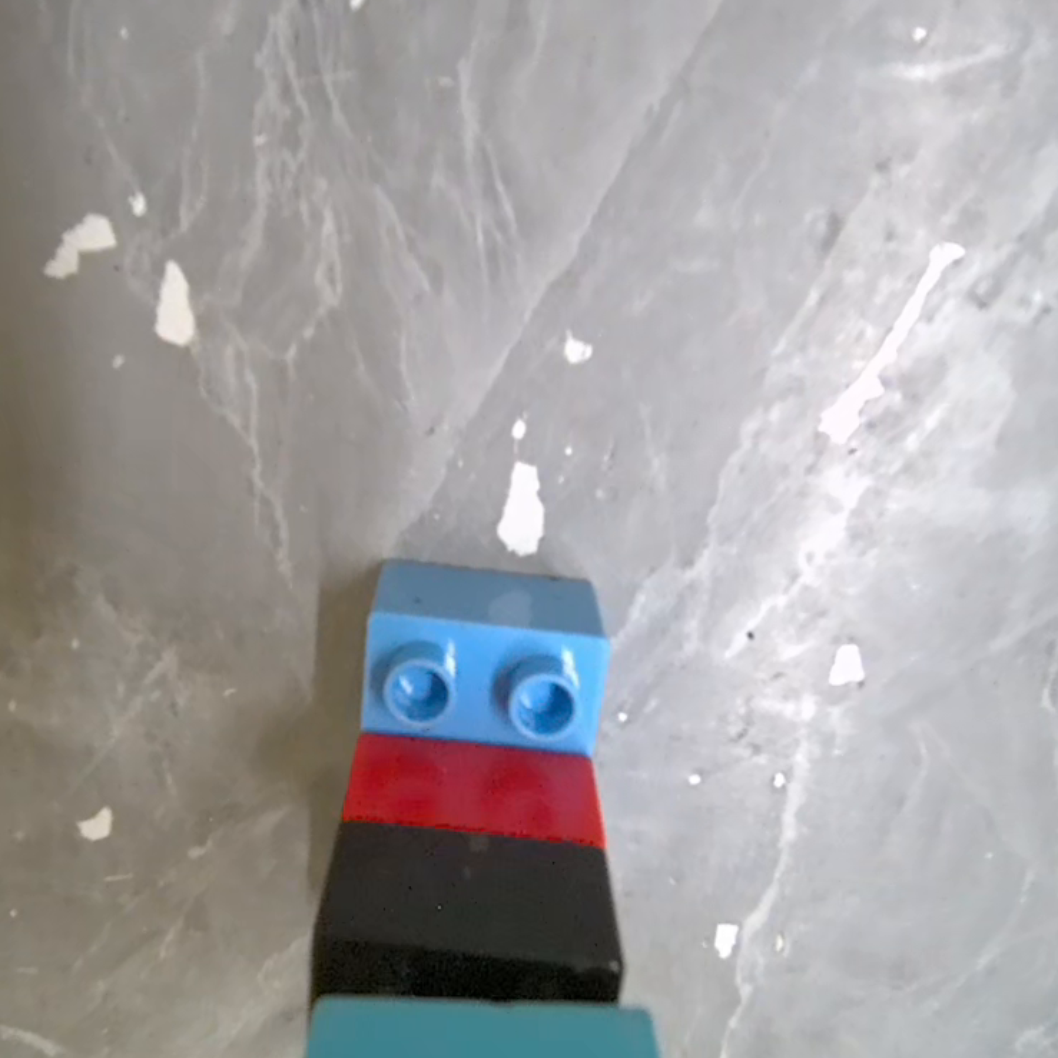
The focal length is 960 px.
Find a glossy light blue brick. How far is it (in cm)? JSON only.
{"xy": [490, 647], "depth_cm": 12.3}
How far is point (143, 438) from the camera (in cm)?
13.4
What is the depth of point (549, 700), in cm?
12.4
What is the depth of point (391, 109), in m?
0.118
